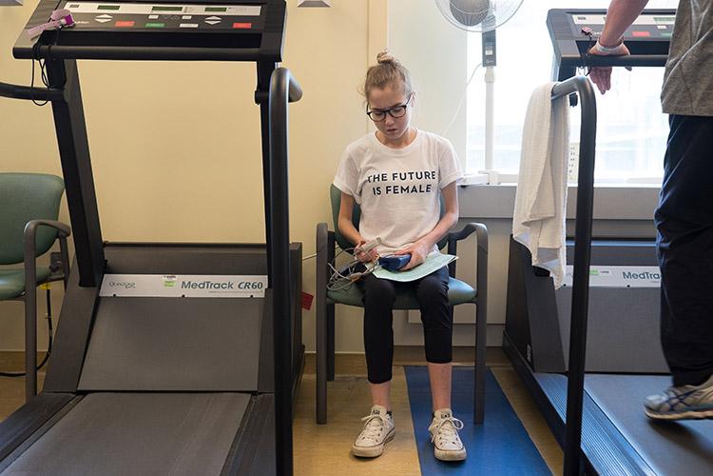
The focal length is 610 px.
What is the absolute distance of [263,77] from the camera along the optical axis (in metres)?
1.78

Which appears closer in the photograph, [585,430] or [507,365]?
[585,430]

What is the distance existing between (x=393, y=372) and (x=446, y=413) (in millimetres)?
696

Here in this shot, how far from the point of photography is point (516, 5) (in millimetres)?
2219

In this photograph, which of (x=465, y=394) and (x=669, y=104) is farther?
(x=465, y=394)

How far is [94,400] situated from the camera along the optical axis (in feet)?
6.22

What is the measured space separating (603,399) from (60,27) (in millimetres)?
1950

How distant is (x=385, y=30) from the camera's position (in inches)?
96.3

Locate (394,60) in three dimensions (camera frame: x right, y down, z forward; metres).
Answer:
(0.13, -0.61, 2.09)

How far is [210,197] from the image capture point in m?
2.56

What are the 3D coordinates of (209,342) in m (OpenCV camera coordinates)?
(-0.50, 0.36, 2.08)

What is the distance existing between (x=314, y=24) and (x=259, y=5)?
0.68 m

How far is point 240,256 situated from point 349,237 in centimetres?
42

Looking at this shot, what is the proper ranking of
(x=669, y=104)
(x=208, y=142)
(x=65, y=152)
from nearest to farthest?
(x=669, y=104)
(x=65, y=152)
(x=208, y=142)

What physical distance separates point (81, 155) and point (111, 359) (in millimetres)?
699

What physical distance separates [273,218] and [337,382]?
1.43 m

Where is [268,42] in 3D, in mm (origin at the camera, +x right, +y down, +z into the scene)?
(-246, -546, 1700)

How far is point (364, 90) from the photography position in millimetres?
2111

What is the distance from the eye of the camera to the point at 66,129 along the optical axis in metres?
2.01

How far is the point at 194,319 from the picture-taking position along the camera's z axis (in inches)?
84.0

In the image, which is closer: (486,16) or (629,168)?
(486,16)

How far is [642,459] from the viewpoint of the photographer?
1508mm

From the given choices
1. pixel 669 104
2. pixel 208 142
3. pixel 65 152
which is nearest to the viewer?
pixel 669 104
